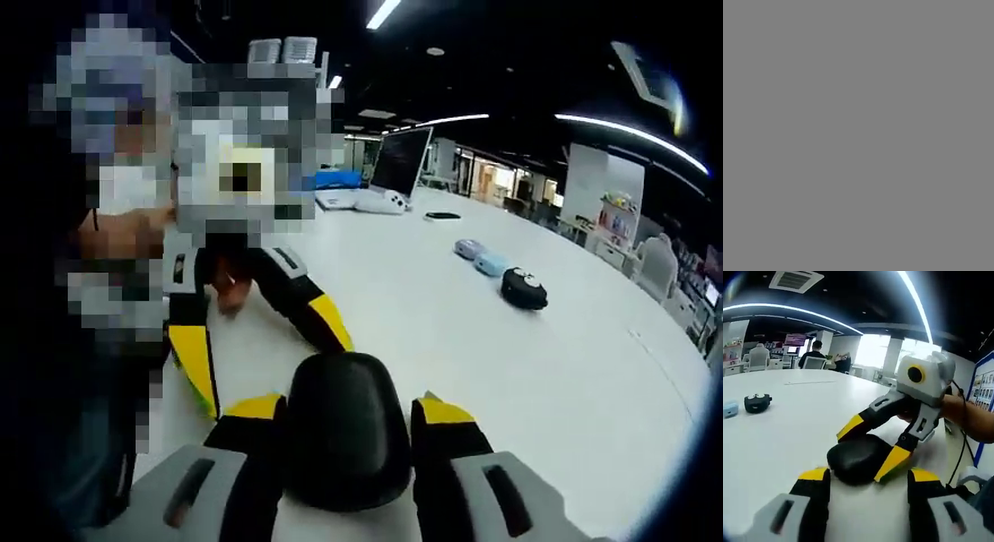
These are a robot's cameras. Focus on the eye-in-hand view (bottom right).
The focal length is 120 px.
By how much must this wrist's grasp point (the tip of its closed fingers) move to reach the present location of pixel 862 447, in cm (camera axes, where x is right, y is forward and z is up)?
(-0.4, 1.4, 1.0)

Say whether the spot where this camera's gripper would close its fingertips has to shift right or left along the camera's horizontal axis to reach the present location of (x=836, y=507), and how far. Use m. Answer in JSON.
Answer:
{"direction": "left", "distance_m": 0.031}

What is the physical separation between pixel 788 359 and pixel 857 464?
16.164ft

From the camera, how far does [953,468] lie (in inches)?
41.58

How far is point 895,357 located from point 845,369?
91.62 inches

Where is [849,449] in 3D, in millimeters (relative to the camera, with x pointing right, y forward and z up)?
(-10, 129, -49)

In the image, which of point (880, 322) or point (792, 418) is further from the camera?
point (880, 322)

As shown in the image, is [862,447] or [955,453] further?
[955,453]

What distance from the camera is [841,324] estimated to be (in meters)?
4.181

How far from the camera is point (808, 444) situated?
15.8 centimetres

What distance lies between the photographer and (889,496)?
101 mm

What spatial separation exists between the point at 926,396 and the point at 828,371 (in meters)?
1.026

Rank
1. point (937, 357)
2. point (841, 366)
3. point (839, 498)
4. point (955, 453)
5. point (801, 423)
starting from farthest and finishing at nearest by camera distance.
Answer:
point (841, 366) → point (955, 453) → point (801, 423) → point (937, 357) → point (839, 498)

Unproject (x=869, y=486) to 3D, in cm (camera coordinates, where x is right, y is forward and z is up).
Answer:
(1.1, 11.2, -8.9)

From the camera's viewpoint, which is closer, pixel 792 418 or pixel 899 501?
pixel 899 501

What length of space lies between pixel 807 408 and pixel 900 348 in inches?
199.75

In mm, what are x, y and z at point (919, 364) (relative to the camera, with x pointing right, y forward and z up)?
(78, 135, 57)

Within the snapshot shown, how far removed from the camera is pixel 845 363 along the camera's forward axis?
347.1 centimetres

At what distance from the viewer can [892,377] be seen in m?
4.615

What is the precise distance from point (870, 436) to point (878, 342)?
221.54 inches

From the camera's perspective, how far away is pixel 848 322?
13.258ft

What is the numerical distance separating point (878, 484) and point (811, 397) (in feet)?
0.991

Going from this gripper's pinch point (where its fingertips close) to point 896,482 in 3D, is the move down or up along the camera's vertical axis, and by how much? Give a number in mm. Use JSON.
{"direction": "down", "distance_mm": 37}

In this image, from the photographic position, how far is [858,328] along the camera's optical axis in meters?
4.724

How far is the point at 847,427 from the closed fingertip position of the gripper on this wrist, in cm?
6.0

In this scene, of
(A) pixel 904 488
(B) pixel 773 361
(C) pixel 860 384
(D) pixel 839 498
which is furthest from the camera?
(B) pixel 773 361

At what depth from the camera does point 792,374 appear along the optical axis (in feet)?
2.188
